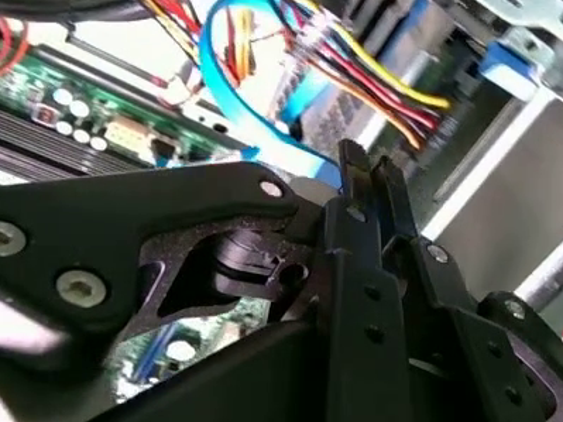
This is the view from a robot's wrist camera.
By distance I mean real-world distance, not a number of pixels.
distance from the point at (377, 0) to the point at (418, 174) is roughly 8.7 cm
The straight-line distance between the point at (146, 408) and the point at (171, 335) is 35.2 cm.
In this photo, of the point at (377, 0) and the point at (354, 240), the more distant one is the point at (377, 0).
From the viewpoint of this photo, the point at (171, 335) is 40.7 cm away.
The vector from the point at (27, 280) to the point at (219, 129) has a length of 26.7 cm.
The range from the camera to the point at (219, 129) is 33.0 cm.
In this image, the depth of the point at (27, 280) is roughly 7.0 cm.
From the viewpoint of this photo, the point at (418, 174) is 18.3 cm away.
